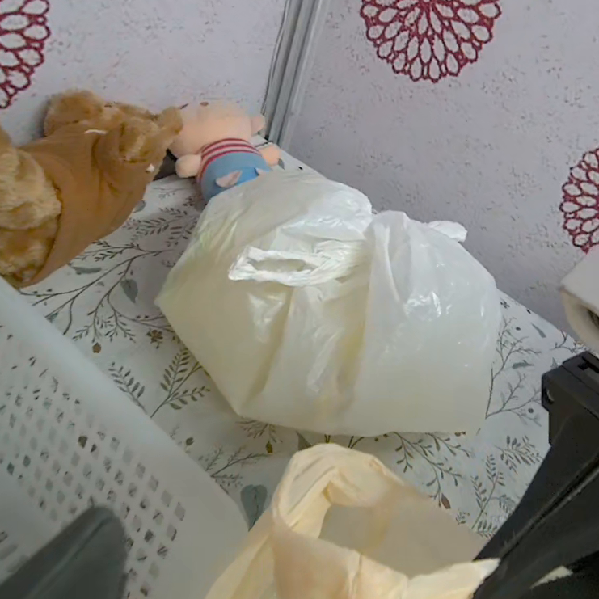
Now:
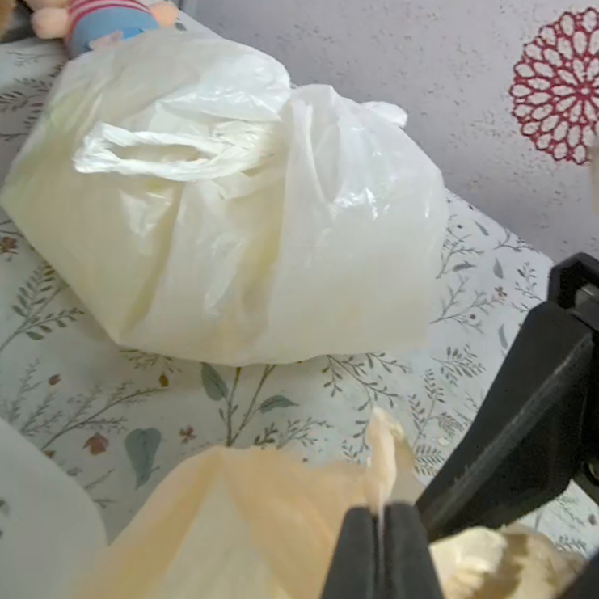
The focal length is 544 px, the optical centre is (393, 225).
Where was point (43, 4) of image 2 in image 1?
[184, 152]
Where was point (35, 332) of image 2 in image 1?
[176, 404]
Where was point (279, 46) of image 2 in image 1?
[357, 173]
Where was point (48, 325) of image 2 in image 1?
[185, 399]
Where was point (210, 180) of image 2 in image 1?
[312, 285]
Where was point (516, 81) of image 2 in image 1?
[565, 198]
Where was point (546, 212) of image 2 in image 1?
out of view
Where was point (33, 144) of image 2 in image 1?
[185, 259]
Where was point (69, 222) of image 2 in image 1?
[208, 318]
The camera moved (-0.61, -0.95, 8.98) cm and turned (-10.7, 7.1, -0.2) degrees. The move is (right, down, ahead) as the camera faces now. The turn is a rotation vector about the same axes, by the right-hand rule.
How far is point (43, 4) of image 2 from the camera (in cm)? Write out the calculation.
Match in image 1: (184, 152)
Lens distortion: small, but non-square pixels can throw off triangulation
Depth ≈ 49.7 cm
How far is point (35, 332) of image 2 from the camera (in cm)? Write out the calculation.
Match in image 1: (176, 404)
Lens distortion: small, but non-square pixels can throw off triangulation
Depth ≈ 33.3 cm
